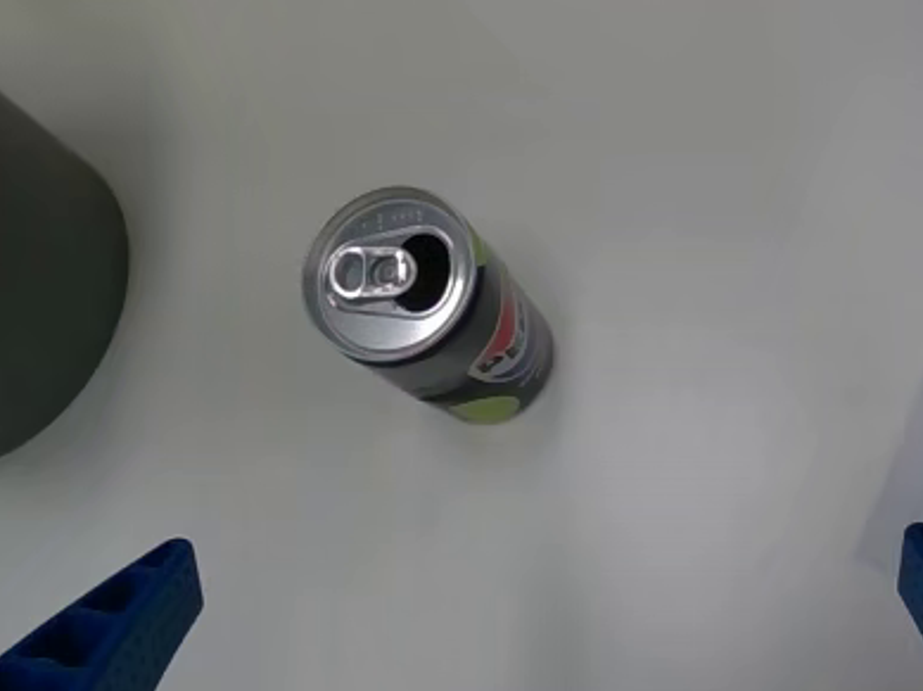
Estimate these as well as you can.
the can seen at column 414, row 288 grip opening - 47 mm.
